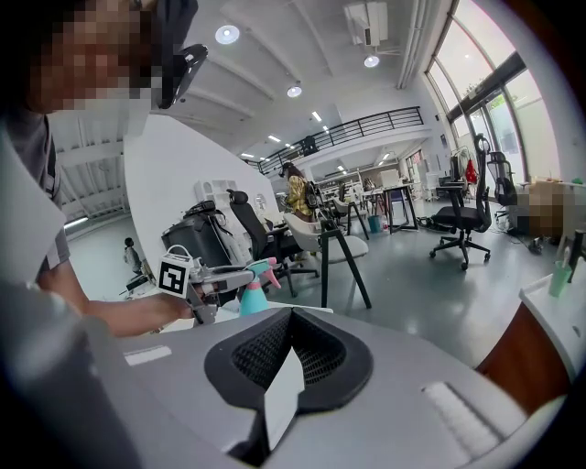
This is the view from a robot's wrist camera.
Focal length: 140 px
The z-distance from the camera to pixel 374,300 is 36.1 in.
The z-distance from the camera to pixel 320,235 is 32.1 in.
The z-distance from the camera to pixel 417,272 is 39.6 in.
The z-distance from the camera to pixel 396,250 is 59.8 in.
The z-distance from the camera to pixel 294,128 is 263.6 in.
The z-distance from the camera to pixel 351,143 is 178.1 in.
